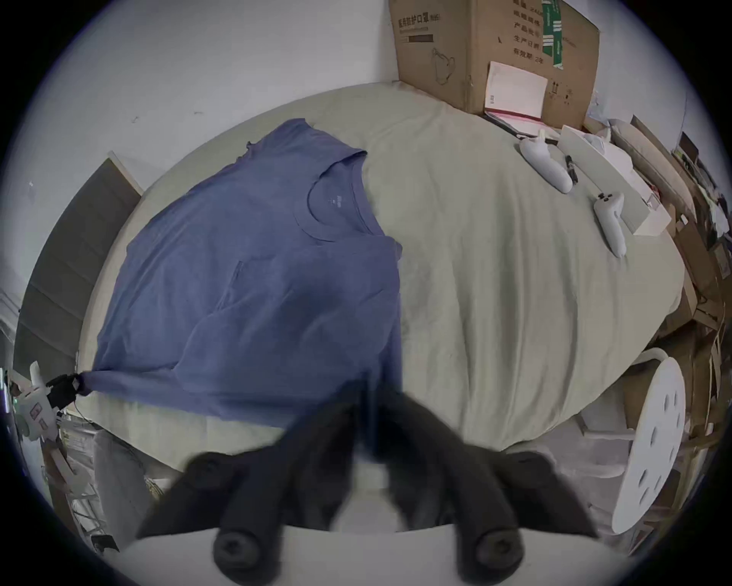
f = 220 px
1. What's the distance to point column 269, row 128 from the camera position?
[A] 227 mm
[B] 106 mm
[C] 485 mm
[C] 485 mm
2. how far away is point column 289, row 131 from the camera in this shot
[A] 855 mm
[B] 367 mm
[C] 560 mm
[B] 367 mm
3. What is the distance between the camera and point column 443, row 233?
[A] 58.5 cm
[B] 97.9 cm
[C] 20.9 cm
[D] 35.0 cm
[C] 20.9 cm
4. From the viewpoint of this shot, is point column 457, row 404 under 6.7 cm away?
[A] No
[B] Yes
[A] No
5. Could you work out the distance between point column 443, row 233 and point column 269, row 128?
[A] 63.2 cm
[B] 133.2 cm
[A] 63.2 cm
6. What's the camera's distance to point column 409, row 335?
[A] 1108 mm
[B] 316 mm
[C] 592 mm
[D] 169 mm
[D] 169 mm
